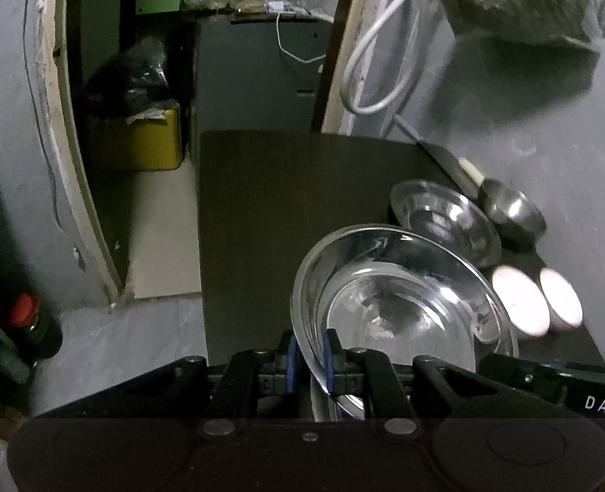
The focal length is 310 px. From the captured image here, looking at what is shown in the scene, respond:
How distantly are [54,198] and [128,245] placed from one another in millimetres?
586

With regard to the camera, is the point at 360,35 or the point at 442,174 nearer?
the point at 442,174

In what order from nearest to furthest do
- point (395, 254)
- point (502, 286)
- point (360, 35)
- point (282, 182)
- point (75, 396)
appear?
point (395, 254) < point (502, 286) < point (282, 182) < point (360, 35) < point (75, 396)

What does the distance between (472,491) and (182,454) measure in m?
0.05

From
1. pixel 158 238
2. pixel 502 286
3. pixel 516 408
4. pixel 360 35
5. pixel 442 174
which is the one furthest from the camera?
pixel 158 238

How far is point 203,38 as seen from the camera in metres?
0.81

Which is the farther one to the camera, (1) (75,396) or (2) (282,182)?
(1) (75,396)

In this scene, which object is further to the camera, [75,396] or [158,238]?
[158,238]

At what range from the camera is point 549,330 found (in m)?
0.28

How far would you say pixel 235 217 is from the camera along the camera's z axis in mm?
320

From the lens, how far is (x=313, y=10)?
94.8cm

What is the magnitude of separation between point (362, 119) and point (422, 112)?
177mm

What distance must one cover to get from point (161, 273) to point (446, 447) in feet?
4.10

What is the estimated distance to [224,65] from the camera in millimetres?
905

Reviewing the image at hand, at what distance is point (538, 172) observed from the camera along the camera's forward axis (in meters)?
0.38

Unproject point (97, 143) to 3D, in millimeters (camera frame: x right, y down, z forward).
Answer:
(-1092, -557, 1320)

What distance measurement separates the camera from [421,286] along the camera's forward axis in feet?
0.70

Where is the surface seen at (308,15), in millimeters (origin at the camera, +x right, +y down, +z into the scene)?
(15, -847, 904)

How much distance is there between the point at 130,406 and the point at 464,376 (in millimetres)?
94

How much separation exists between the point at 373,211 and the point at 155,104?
4.727 feet

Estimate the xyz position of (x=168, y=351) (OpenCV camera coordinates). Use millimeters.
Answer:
(-457, 353, 934)

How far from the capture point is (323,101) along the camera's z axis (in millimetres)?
817

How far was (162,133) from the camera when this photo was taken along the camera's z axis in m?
1.43
